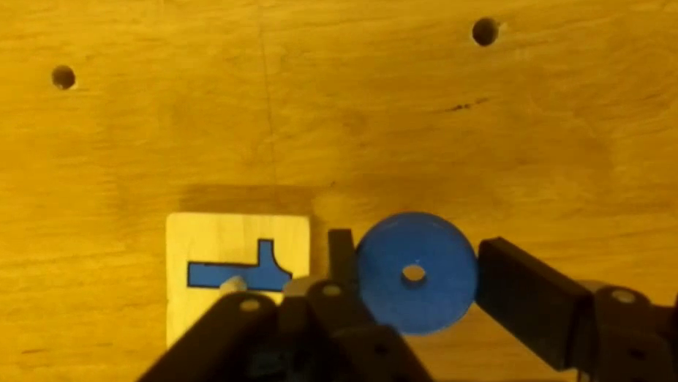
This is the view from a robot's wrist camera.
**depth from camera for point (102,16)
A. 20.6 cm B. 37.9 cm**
A

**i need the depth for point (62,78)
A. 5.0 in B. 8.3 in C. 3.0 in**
B

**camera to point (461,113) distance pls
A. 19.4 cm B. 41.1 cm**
A

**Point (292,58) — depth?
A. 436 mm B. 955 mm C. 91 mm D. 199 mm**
D

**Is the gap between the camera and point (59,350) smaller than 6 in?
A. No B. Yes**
A

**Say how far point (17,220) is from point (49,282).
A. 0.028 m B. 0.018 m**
A

